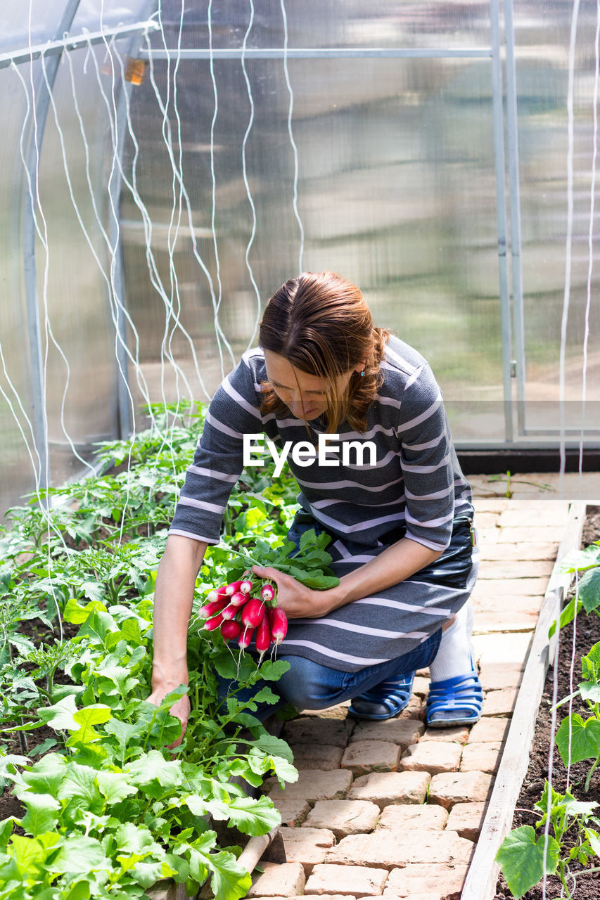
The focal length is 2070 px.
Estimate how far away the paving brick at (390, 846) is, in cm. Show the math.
Edges: (327, 852), (472, 852)
Real span ~ 24.5 cm
Span in the image = 472 - 327 = 145 px
Distance from the camera = focal length * real span / span in the image = 2070 * 24.5 / 145 = 349.8 cm
